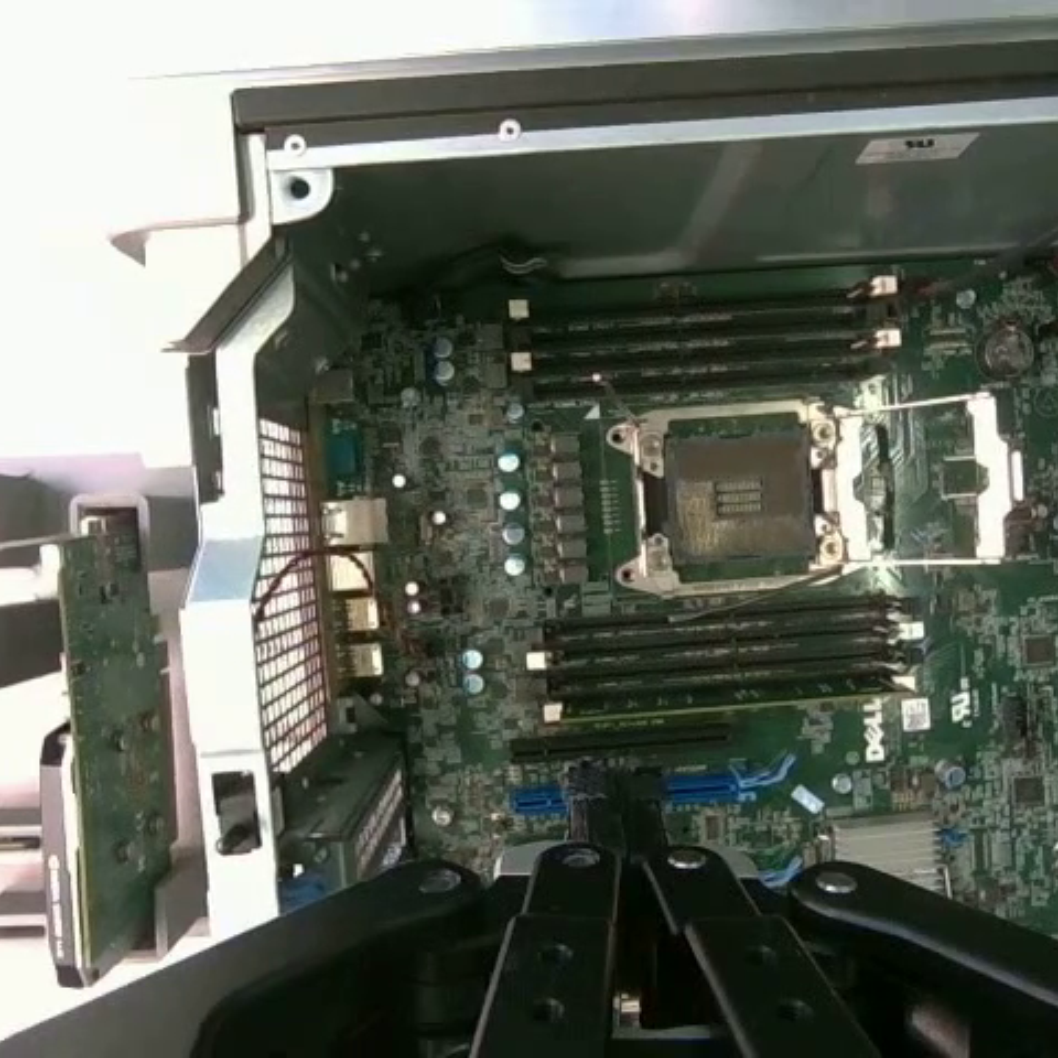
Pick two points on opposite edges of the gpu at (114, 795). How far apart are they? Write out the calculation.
Actual size ≈ 16.5 cm
Opposite edges: (112, 966), (120, 508)
Apparent size = √((120 - 112)² + (966 - 508)²) = 458 px
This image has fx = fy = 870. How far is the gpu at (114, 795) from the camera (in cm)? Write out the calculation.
Distance = focal length · actual size / apparent size = 870 · 16.5 / 458 = 31.3 cm
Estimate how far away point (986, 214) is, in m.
0.299
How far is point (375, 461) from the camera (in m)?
0.347
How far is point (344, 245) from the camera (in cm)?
26.5
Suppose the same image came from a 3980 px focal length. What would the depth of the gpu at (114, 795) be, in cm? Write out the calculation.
Distance = focal length · actual size / apparent size = 3980 · 16.5 / 458 = 143.4 cm
